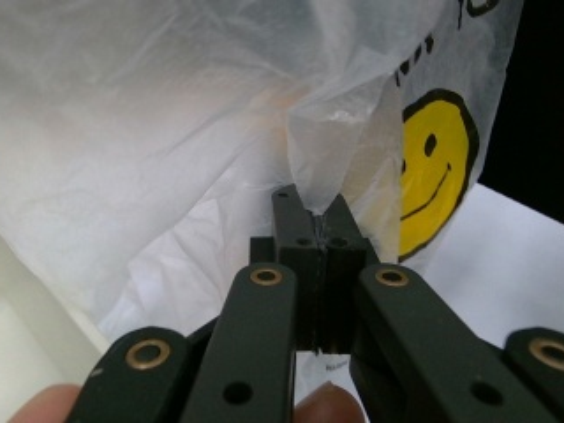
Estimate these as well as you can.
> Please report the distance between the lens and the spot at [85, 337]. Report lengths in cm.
about 13.3cm
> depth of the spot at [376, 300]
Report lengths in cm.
about 6.9cm
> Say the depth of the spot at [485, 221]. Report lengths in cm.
about 36.5cm
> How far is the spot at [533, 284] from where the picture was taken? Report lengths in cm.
about 30.9cm
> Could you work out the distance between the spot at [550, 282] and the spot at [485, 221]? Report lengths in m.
about 0.075m
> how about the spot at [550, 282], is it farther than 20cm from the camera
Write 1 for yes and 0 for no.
1
